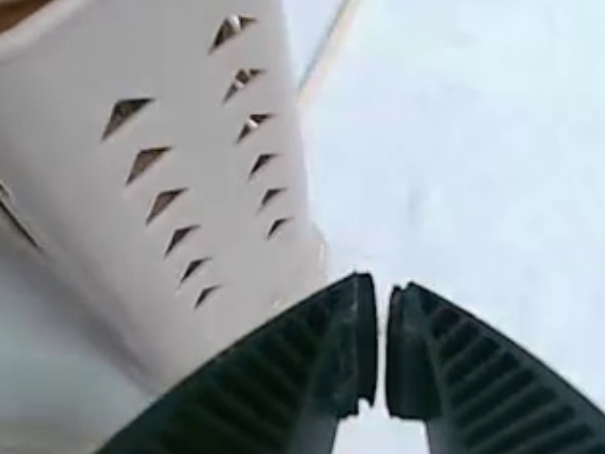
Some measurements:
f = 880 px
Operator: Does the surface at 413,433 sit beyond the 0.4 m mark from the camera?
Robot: No
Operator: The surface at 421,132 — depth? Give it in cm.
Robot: 31.9
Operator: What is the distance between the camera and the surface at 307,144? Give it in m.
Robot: 0.321
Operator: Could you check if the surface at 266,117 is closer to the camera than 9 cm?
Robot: No
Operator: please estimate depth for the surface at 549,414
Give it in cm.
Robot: 10.3
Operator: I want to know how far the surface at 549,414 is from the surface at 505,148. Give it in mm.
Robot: 220
